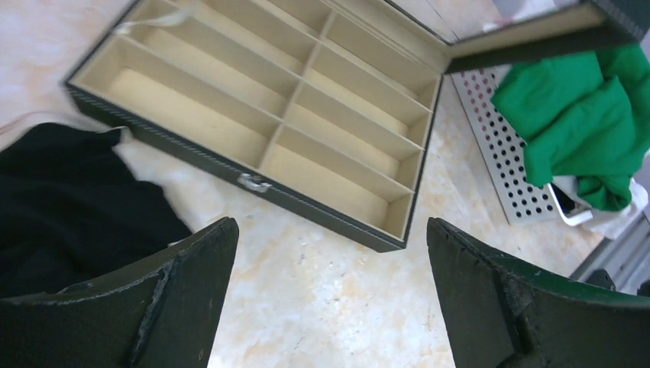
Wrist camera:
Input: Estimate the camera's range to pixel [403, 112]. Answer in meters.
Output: 0.439
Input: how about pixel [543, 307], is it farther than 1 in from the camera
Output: Yes.
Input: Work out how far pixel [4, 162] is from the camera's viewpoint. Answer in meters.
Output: 0.237
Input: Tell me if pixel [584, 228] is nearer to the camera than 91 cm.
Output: Yes.
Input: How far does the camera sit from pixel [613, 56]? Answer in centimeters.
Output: 42.9
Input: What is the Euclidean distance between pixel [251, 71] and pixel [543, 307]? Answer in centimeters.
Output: 37.0
